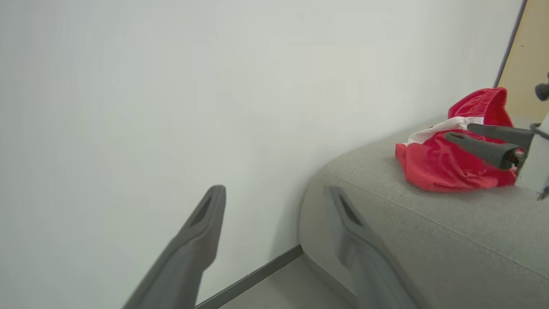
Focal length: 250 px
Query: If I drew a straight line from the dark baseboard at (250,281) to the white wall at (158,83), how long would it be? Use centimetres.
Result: 52.5 cm
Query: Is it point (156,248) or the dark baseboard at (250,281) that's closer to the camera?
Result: Point (156,248)
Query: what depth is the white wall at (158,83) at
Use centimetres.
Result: 34.6 cm
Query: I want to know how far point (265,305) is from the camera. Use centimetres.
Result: 59.9 cm
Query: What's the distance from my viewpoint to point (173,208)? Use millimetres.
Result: 428 mm
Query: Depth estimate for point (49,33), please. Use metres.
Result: 0.261 m
